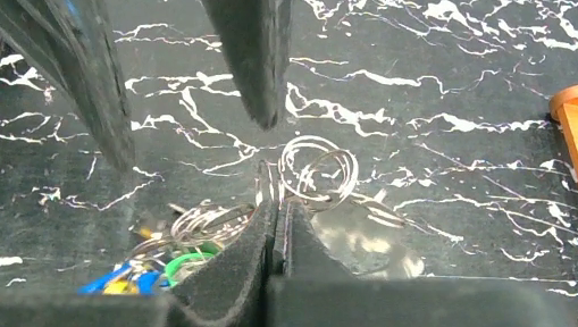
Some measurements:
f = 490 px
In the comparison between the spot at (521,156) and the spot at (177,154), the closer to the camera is the spot at (177,154).
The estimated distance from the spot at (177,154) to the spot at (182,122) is 26 mm.
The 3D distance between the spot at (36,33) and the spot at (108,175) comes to 187 mm.
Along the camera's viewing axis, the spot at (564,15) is 491 mm out.
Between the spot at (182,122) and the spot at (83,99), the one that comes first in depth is the spot at (83,99).
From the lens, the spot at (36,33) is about 140 mm away.
